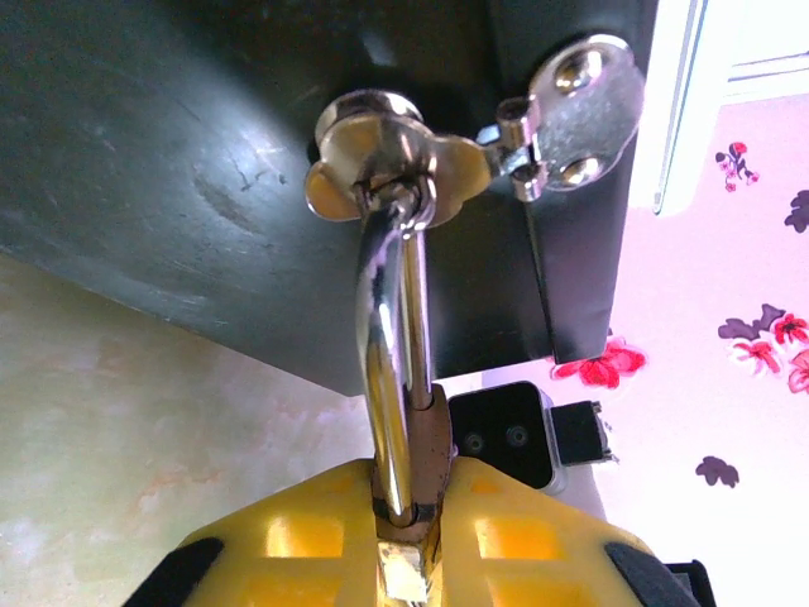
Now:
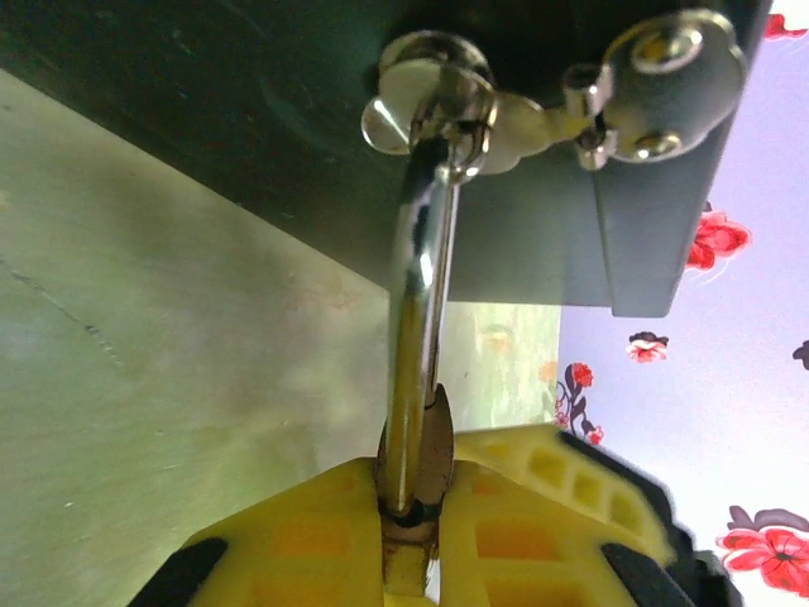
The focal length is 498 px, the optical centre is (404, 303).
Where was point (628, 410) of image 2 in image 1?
hidden
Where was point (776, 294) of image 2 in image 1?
[675, 412]
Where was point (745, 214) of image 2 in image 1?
[641, 338]
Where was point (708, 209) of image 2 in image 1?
[609, 333]
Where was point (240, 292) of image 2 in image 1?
[89, 490]
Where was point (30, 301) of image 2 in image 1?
out of view
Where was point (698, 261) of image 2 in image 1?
[605, 381]
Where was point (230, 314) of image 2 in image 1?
[75, 513]
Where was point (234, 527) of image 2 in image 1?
on the gripper
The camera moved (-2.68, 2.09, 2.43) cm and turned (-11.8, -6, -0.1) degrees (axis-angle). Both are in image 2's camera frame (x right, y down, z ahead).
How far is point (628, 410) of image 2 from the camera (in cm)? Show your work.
Match in image 1: hidden, so can't triangulate
Depth by eye ≈ 59.2 cm
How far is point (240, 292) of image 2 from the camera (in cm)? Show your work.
Match in image 1: (89, 490)
Lens distortion: small
Corrected for the turn = (89, 490) rotated by (11.8, 6, 0.1) degrees = (171, 372)
Disparity in y = 372 - 292 = 80 px
Pixels from centre = 372 - 303 = 69 px
Depth = (focal length * move down - pixels from centre * move ahead) / disparity = (498 * 2.09 - 69 * 2.43) / 80 = (1040.82 - 167.67) / 80 = 873.15 / 80 = 10.9 cm
